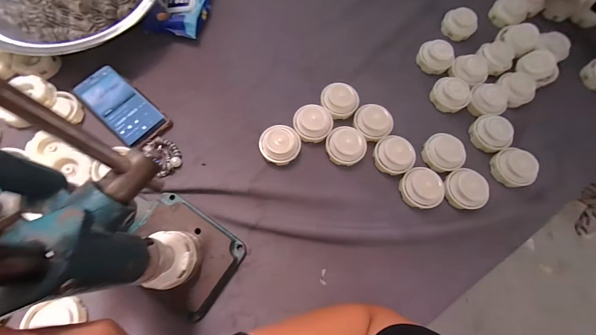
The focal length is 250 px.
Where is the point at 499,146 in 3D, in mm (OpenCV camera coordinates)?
(332, -35, 418)

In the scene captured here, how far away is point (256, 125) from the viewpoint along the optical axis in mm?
428

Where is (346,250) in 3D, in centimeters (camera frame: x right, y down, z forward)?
(7.1, 12.1, 36.9)

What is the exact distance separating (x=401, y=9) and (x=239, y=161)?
1.507ft

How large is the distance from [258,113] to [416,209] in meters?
0.300

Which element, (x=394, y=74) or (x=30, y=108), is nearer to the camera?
(x=30, y=108)

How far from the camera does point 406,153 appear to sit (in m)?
0.390

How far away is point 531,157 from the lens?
39.3 centimetres

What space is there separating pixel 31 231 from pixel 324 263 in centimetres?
30.8

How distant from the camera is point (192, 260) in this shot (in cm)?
30.2

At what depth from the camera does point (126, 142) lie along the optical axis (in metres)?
0.397

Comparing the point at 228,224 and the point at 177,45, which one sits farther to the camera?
the point at 177,45

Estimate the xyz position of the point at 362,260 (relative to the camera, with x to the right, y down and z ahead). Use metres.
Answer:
(0.093, 0.133, 0.363)

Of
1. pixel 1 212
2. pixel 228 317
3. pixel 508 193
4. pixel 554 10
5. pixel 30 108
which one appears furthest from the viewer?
pixel 554 10

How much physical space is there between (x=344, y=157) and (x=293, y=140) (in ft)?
0.275

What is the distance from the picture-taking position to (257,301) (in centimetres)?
34.5

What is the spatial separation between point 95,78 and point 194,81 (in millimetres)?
159

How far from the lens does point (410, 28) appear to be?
49.8 centimetres

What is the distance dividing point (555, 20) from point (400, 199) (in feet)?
1.727

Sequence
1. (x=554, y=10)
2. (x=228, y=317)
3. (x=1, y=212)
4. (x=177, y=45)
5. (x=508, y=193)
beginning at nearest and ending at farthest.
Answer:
(x=1, y=212), (x=228, y=317), (x=508, y=193), (x=177, y=45), (x=554, y=10)

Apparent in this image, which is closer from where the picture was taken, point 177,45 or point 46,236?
point 46,236

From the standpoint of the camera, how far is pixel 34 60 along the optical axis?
0.422 meters

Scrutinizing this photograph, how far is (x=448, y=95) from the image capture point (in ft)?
1.442
